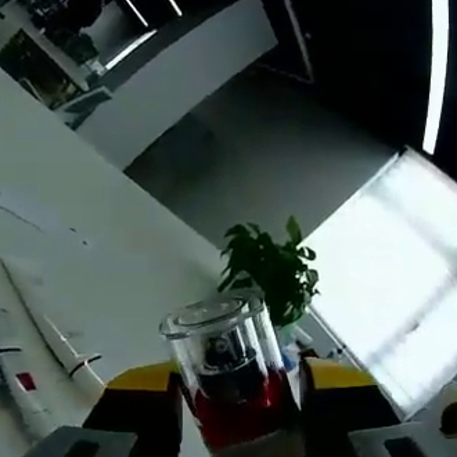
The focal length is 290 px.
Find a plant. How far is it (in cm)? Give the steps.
Location: (262, 263)
Edges: (222, 281), (311, 269)
Size in the image = √((311 − 222)² + (281 − 269)²) = 90 px
Physical size ≈ 29.7 cm
Depth = focal length × physical size / size in the image = 290 × 29.7 / 90 = 95.7 cm
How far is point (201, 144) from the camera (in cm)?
359.9
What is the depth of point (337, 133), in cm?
301.3
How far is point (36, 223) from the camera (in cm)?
35.8
